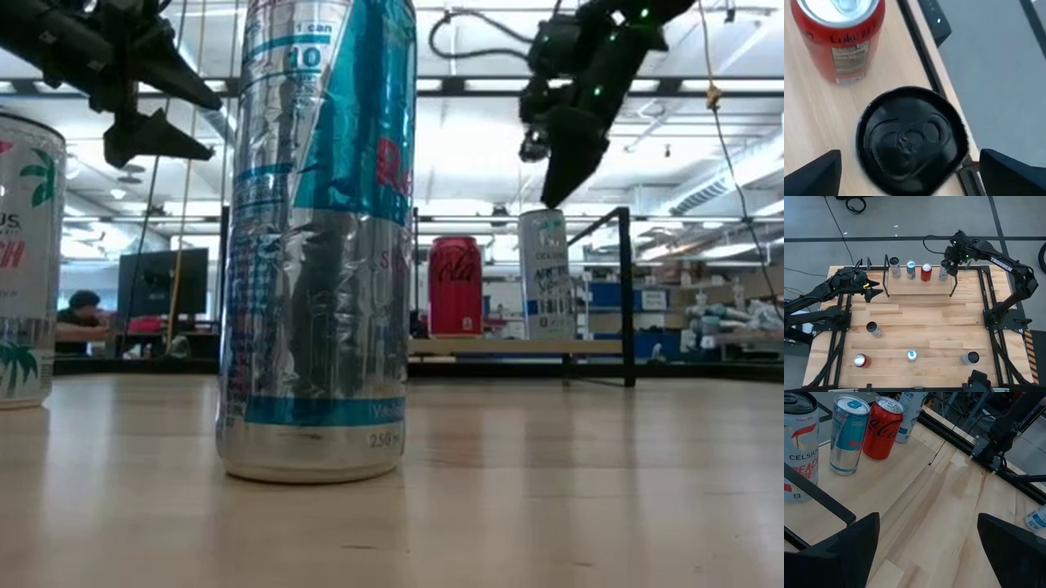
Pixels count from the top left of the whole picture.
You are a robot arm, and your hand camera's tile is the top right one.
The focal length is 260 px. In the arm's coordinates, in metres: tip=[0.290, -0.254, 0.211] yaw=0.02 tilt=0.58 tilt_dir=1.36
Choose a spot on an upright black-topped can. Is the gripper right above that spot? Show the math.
Upright black-topped can: at (910, 142)
Going straight down, the gripper lands at: (907, 159)
Error right in the image ≈ 0.001 m
Error up in the image ≈ 0.008 m
Image right, in the arm's axes = (cos(yaw), sin(yaw)) = (cos(0.02), sin(0.02)) = (1.000, 0.020)
Image up, in the arm's axes = (-sin(yaw), cos(yaw)) = (-0.020, 1.000)
Move = error right · image right + error up · image up = 0.001 · (1.000, 0.020) + 0.008 · (-0.020, 1.000) = (0.001, 0.008) m
New position = tip + move = (0.290, -0.254) + (0.001, 0.008) = (0.291, -0.246) m
Length of the move = √(0.001² + 0.008²) = 0.008 m
Lined up (within 0.02 m)? 0.008 < 0.02, so yes
